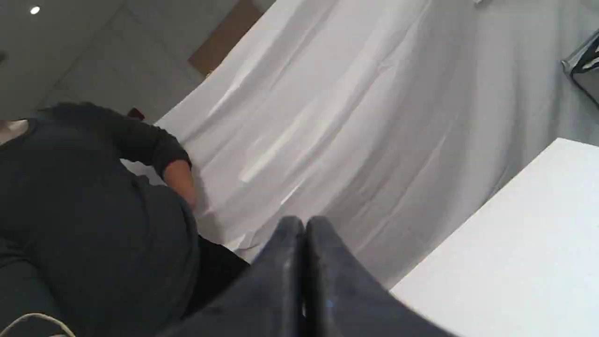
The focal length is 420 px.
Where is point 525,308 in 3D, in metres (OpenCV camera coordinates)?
(0.234, 0.173, 0.453)

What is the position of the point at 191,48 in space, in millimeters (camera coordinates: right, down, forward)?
(-785, -679, 2995)

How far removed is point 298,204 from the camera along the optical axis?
1002 millimetres

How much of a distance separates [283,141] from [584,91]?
84.7cm

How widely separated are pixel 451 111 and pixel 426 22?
0.229 m

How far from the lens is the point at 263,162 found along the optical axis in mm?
991

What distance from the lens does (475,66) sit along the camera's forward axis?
108.2cm

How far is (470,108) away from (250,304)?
3.647 ft

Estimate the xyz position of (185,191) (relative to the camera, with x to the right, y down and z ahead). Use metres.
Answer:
(-0.256, 0.100, 0.923)

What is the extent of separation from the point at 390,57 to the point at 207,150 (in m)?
0.484

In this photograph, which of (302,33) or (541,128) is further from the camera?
(541,128)

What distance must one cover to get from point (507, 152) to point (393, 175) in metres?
0.329

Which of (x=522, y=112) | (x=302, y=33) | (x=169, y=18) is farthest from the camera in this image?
(x=169, y=18)

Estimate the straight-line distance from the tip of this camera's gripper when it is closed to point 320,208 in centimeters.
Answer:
89.5

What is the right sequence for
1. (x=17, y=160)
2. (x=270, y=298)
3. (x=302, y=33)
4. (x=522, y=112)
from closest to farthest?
(x=270, y=298) < (x=17, y=160) < (x=302, y=33) < (x=522, y=112)

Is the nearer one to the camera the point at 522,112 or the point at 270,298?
the point at 270,298

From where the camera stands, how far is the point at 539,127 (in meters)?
1.156

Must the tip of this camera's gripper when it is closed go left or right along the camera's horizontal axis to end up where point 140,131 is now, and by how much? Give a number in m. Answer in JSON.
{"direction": "left", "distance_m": 0.344}

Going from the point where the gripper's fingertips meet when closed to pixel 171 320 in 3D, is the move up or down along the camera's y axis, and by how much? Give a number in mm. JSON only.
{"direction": "down", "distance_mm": 268}

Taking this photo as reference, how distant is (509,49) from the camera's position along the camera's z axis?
110.2 cm

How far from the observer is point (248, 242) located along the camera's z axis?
0.988 meters

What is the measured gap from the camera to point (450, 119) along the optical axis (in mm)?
1070

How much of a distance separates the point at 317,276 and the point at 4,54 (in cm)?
342.6

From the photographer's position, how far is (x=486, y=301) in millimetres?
506

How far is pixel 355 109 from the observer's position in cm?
100.2

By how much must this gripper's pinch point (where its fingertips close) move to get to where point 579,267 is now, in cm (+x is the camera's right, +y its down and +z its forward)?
(28.3, 9.6, 31.9)

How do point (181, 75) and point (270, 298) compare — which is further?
point (181, 75)
